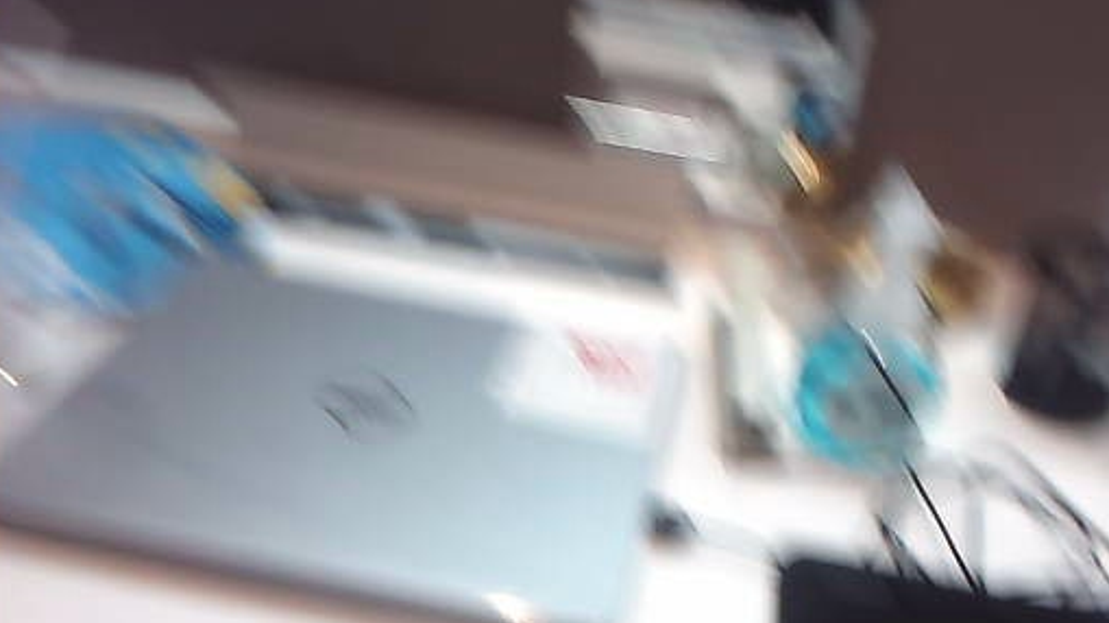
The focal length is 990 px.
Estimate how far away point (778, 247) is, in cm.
79.2
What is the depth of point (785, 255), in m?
0.74
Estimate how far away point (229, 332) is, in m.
0.58
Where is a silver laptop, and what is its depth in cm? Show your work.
Position in the image: (340, 441)
Opposite edges: (82, 384), (646, 499)
Span in pixels = sqrt((646 - 82)^2 + (499 - 384)^2) = 576 px
True span ≈ 30.6 cm
Distance = focal length * true span / span in pixels = 990 * 30.6 / 576 = 52.6 cm
